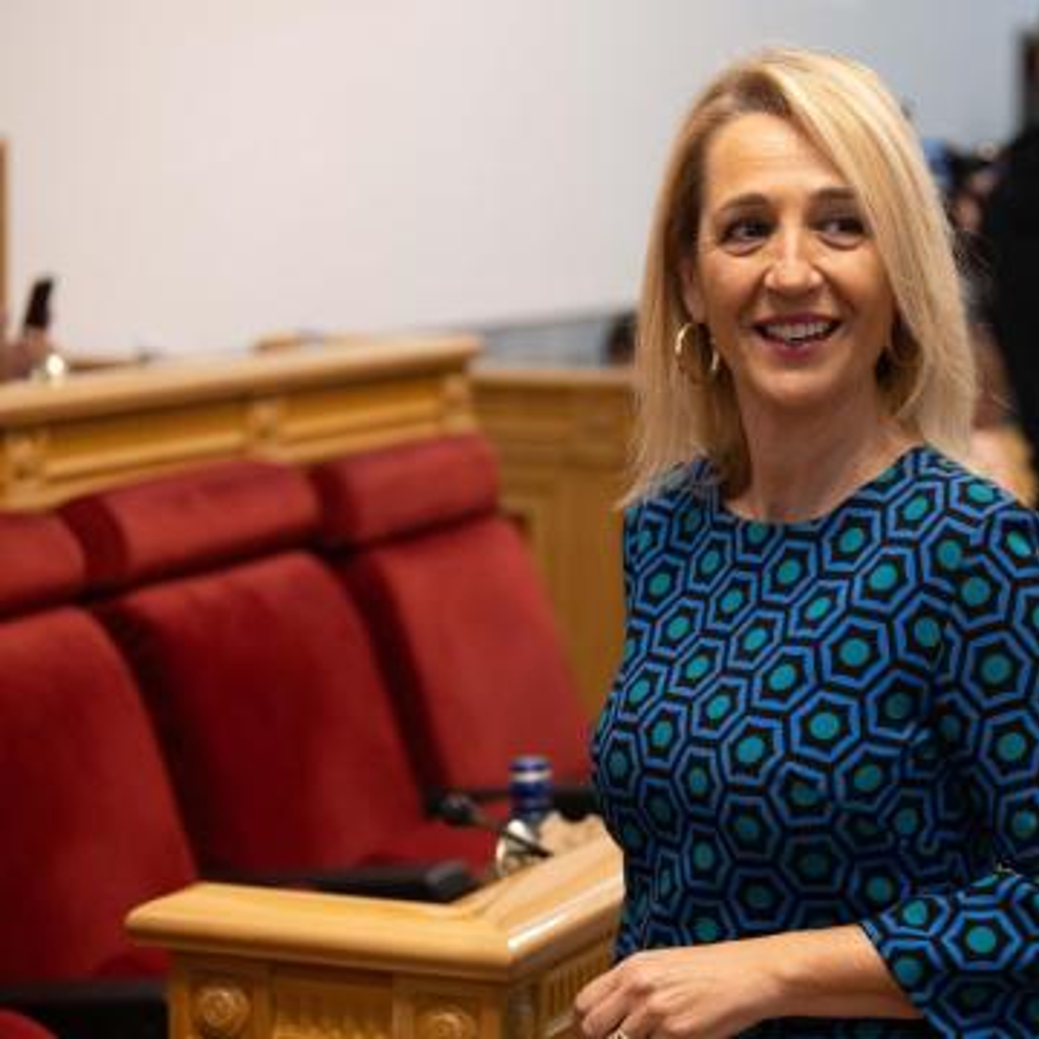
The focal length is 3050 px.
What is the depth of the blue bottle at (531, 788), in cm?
375.2
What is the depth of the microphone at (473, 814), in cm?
448.8
